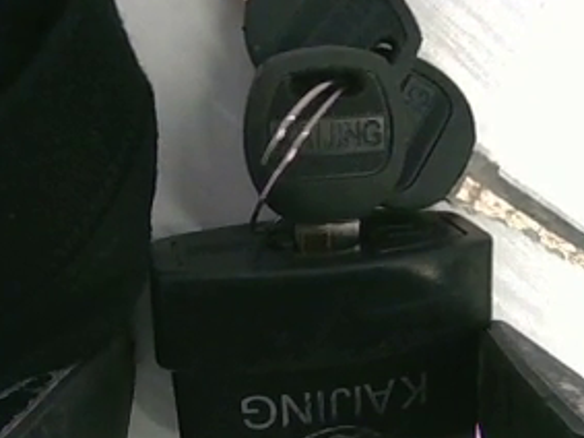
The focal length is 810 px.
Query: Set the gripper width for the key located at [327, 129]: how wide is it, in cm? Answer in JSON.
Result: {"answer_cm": 2.5}
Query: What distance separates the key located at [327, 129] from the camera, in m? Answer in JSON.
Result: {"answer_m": 0.121}
